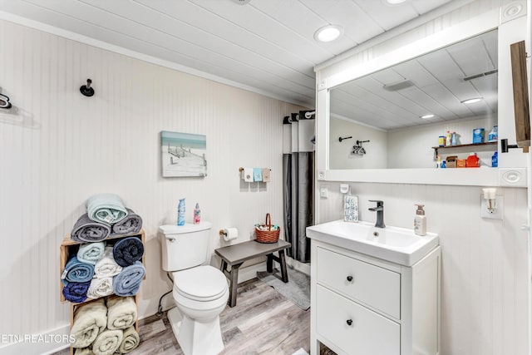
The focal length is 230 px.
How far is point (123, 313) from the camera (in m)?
1.51
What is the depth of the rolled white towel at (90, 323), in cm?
141.4
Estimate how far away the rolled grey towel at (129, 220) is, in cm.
151.8
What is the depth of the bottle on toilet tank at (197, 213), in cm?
205.3
